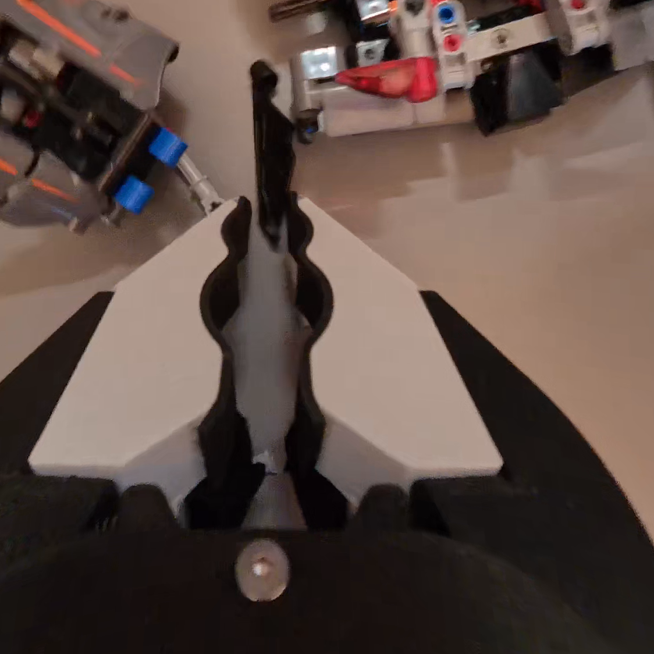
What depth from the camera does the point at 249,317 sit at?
6.10 inches

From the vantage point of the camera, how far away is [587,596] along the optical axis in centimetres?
6.1

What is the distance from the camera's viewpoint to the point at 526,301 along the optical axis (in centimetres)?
15.8

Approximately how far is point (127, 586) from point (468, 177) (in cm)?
14.3

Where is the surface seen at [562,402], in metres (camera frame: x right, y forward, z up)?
(0.071, 0.162, -0.021)

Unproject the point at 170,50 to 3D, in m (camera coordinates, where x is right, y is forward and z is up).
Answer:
(-0.044, 0.116, 0.078)

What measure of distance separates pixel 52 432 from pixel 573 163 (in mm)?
162

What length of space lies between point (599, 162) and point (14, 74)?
17.5cm

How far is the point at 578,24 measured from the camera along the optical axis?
0.118 metres

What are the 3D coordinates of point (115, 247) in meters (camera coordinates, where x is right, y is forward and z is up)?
(-0.073, 0.150, 0.028)

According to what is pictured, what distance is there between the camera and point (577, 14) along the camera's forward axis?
116 mm

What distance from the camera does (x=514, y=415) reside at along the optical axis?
0.078 m

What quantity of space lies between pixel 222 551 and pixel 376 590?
16 mm

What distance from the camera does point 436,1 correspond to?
0.121m

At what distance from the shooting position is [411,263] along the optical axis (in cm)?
15.5

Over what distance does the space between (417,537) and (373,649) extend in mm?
12

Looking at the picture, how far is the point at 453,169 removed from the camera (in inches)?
6.00
